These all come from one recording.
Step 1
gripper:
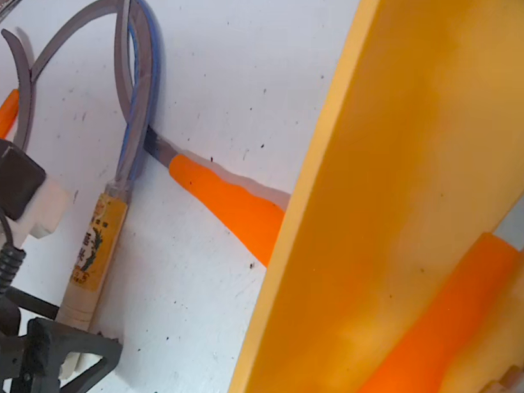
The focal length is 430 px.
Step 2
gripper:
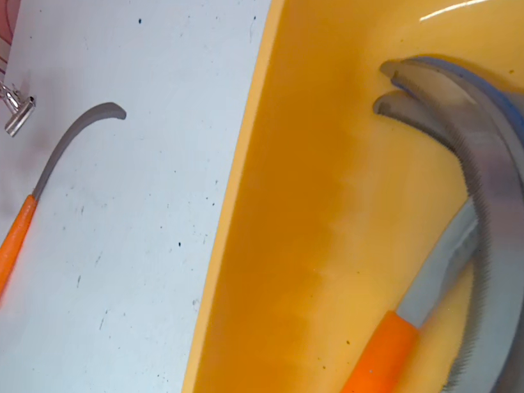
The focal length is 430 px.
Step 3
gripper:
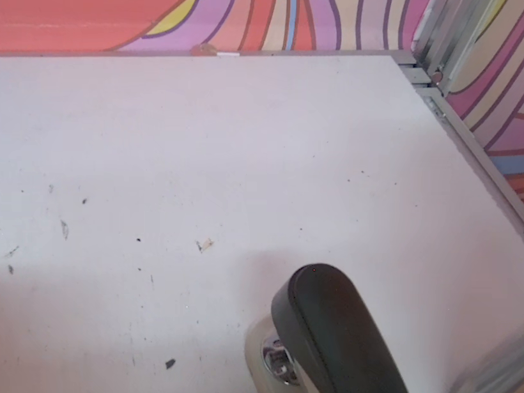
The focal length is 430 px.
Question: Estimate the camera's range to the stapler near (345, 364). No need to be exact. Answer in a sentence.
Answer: That's 6 inches.

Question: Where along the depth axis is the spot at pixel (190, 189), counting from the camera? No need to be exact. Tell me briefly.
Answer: Depth: 10 inches.

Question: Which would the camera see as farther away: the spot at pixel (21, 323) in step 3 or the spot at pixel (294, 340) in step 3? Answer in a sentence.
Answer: It's the spot at pixel (21, 323) in step 3.

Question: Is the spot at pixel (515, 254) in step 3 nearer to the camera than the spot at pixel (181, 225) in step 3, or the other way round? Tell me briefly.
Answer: The spot at pixel (181, 225) in step 3.

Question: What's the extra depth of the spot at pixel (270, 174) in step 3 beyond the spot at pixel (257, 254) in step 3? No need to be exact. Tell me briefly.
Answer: Just about 2 inches.

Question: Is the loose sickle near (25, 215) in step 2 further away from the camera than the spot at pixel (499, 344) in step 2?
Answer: yes

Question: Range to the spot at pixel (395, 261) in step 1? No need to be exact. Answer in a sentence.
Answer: It's roughly 8 inches from the lens.

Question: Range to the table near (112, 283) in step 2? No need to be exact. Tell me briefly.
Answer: 14 inches or so.

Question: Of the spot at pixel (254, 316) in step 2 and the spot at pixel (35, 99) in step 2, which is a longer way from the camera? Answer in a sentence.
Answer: The spot at pixel (35, 99) in step 2 is farther.

